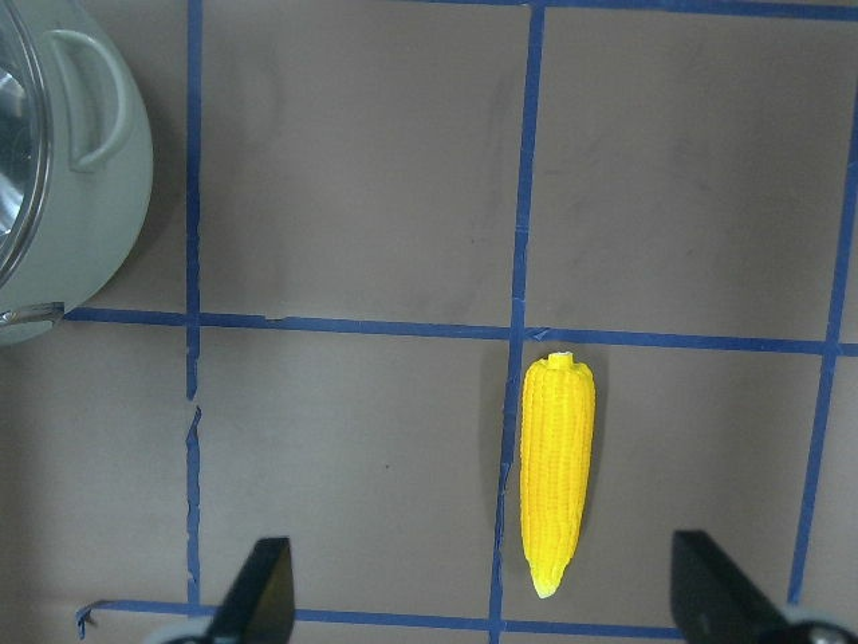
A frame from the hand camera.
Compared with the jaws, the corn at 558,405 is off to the right.
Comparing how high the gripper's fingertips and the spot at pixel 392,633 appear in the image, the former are higher.
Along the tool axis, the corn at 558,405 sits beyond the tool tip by 0.27 m.
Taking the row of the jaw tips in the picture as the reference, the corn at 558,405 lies above it.
